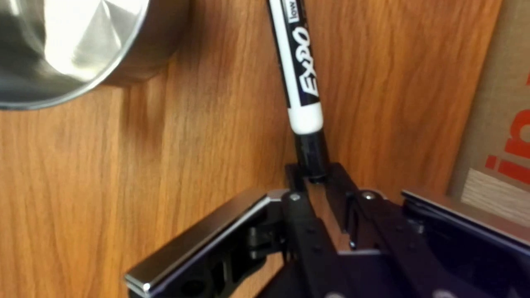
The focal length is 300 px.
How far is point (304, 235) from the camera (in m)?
0.10
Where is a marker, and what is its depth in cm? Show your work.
Pixel: (308, 114)
Opposite edges: (285, 92), (317, 86)
Size in the image = √((317 - 285)² + (92 - 86)²) = 33 px
Actual size ≈ 1.5 cm
Distance = focal length · actual size / size in the image = 300 · 1.5 / 33 = 13.6 cm
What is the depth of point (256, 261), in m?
0.12
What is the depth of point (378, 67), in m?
0.16
